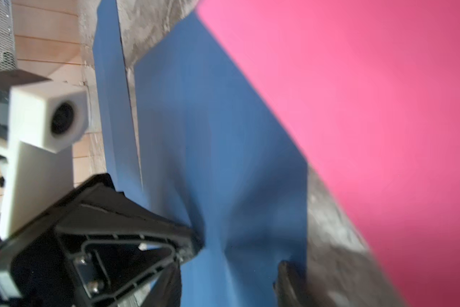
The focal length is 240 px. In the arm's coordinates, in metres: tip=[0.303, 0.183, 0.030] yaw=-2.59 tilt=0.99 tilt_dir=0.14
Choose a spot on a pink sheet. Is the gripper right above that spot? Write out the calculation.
Pink sheet: pixel (407, 41)
Going straight down, the gripper lands at: (268, 260)
Error right in the picture ≈ 0.047 m
Error up in the picture ≈ 0.077 m
Picture right, in the arm's axes = (cos(yaw), sin(yaw)) = (cos(-2.59), sin(-2.59)) = (-0.852, -0.524)
Picture up, in the arm's axes = (-sin(yaw), cos(yaw)) = (0.524, -0.852)
Move = error right * picture right + error up * picture up = 0.047 * (-0.852, -0.524) + 0.077 * (0.524, -0.852) = (0.000, -0.090) m
Target = tip + move = (0.303, 0.183) + (0.000, -0.090) = (0.303, 0.093) m
Distance to move = sqrt(0.000^2 + (-0.090)^2) = 0.090 m
Lined up (within 0.02 m)? 0.090 >= 0.02, so no
